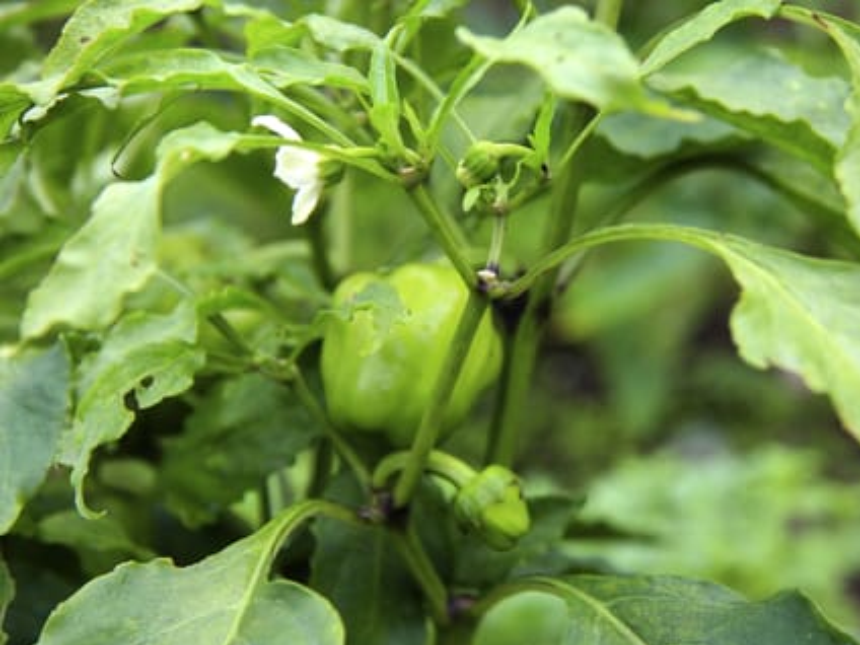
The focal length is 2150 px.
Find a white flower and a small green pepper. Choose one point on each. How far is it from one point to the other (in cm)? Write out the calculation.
White flower: pixel (295, 169), depth ~ 50.6 cm
Small green pepper: pixel (402, 353), depth ~ 54.9 cm
Gap across the image ~ 4.9 cm
Depth gap = 54.9 - 50.6 = 4.3 cm
Straight-line distance = sqrt(gap across the image**2 + depth gap**2) = sqrt(4.9**2 + 4.3**2) = 6.5 cm
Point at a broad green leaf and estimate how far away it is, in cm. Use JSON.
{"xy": [218, 76], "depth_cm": 48.5}
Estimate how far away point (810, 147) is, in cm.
55.8
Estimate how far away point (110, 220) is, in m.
0.46
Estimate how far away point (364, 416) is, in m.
0.55
